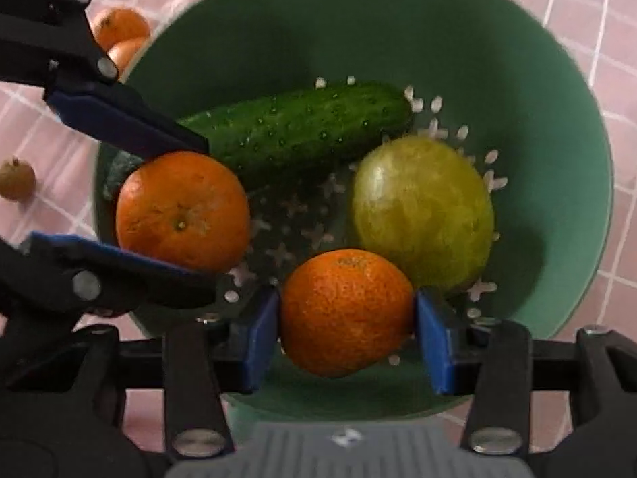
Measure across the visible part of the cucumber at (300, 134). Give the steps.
Real size: about 3.4 cm
Opposite edges: (289, 92), (310, 170)
Apparent size = sqrt((310 - 289)^2 + (170 - 92)^2) = 81 px
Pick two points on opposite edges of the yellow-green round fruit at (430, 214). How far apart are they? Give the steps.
Real size: about 6.2 cm
Opposite edges: (360, 165), (488, 256)
Apparent size = sqrt((488 - 360)^2 + (256 - 165)^2) = 157 px
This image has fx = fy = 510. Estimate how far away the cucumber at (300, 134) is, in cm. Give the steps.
Distance from the camera = focal length * real size / apparent size = 510 * 3.4 / 81 = 21.4 cm
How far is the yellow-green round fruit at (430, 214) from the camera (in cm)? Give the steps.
Distance from the camera = focal length * real size / apparent size = 510 * 6.2 / 157 = 20.1 cm
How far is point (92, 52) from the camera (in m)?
0.12
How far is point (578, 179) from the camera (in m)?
0.18
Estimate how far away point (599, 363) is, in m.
0.08
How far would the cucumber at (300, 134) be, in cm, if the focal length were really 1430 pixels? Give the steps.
Distance from the camera = focal length * real size / apparent size = 1430 * 3.4 / 81 = 60.0 cm
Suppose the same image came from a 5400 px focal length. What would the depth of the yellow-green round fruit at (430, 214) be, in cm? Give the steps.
Distance from the camera = focal length * real size / apparent size = 5400 * 6.2 / 157 = 213.2 cm
